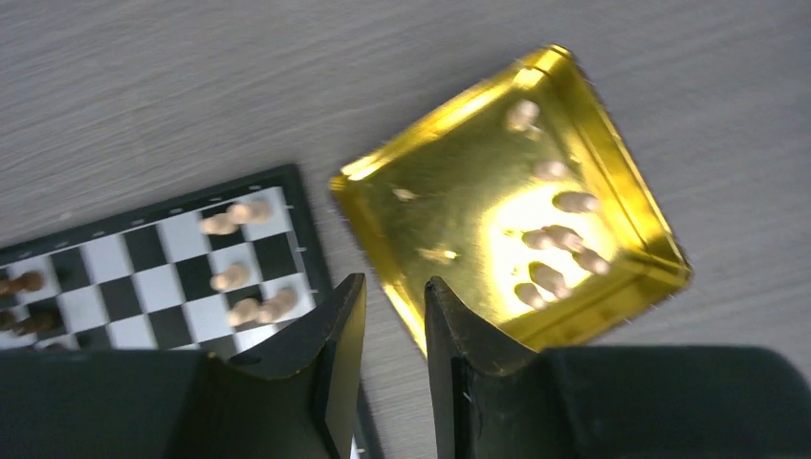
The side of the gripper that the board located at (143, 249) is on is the left.
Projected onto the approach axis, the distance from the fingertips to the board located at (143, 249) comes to 107 millimetres.
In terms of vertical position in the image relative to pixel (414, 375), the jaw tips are further up.
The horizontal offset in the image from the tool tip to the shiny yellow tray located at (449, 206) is 39 millimetres to the right.
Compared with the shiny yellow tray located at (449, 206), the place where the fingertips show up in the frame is lower.
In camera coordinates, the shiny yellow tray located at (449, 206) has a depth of 300 millimetres.
